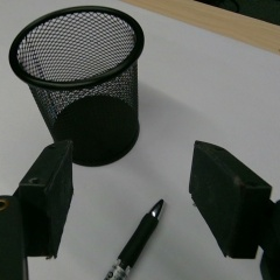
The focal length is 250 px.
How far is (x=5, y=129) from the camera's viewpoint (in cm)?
24.2

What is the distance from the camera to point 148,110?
0.261 metres

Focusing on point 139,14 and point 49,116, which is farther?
point 139,14

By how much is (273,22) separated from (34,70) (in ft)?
5.960

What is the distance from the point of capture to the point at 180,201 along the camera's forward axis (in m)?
0.207

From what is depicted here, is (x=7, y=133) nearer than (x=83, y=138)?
No

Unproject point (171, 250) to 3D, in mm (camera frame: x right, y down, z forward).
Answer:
(22, 79, 186)

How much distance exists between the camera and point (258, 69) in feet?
0.970

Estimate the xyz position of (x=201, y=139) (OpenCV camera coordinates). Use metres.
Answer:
(0.055, -0.001, 0.241)

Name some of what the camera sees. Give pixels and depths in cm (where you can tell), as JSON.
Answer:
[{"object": "black pen", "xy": [138, 241], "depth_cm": 17.8}, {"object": "mesh cup", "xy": [78, 75]}]

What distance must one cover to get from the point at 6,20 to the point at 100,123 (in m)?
0.298

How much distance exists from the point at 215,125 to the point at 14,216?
8.57 inches

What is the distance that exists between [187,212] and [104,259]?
0.072m

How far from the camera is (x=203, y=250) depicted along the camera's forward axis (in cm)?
18.6

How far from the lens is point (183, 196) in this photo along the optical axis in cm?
20.9

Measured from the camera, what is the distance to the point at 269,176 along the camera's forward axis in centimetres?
22.2

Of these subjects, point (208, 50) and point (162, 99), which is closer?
point (162, 99)

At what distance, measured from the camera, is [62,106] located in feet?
0.535
